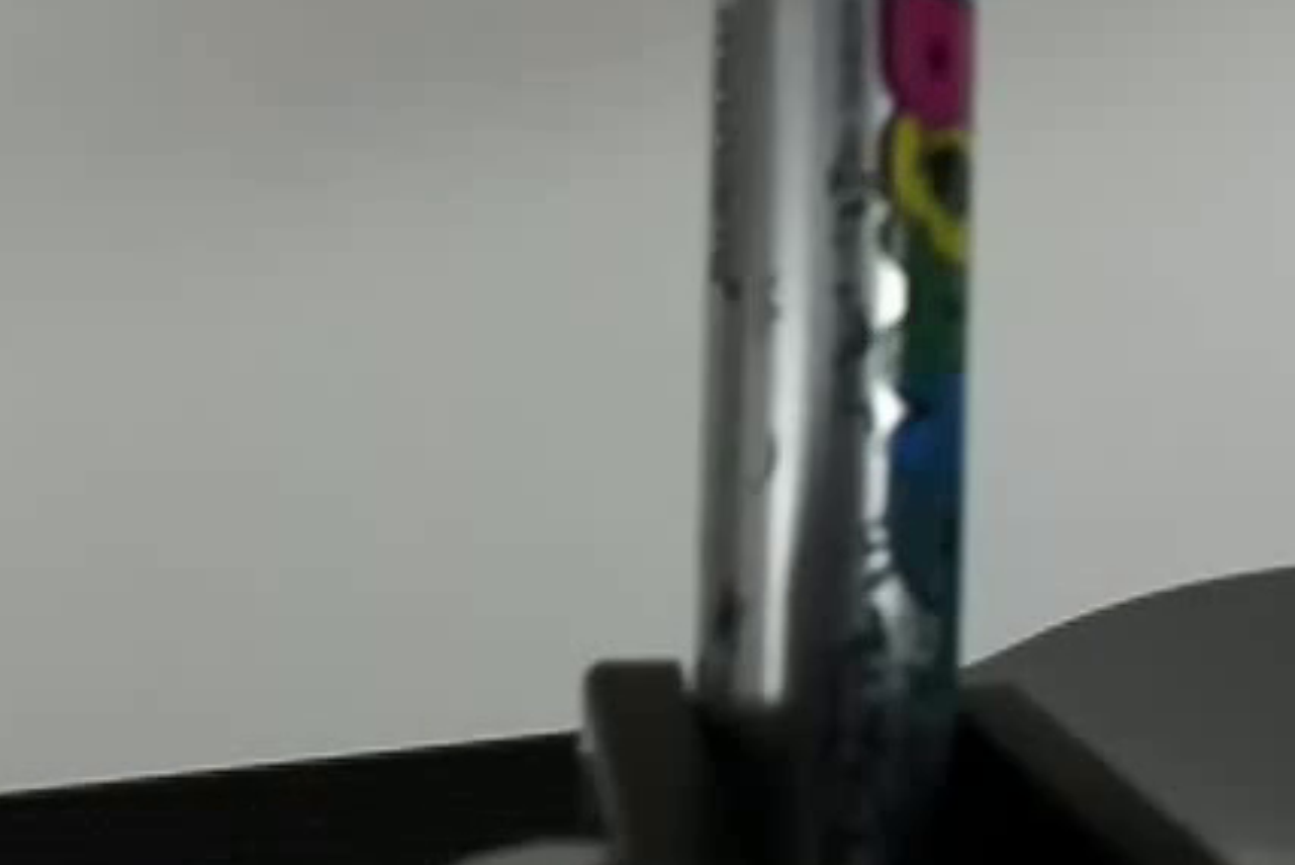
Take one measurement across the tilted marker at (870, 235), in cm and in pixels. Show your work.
Physical size ≈ 1.8 cm
Edges: (709, 231), (970, 238)
Size in the image = √((970 - 709)² + (238 - 231)²) = 261 px
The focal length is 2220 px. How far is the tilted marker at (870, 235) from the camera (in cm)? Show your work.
Distance = focal length × physical size / size in the image = 2220 × 1.8 / 261 = 15.3 cm
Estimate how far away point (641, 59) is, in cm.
36.7
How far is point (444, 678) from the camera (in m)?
0.501
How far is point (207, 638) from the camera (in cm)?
49.6
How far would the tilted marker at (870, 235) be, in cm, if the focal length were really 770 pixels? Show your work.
Distance = focal length × physical size / size in the image = 770 × 1.8 / 261 = 5.3 cm
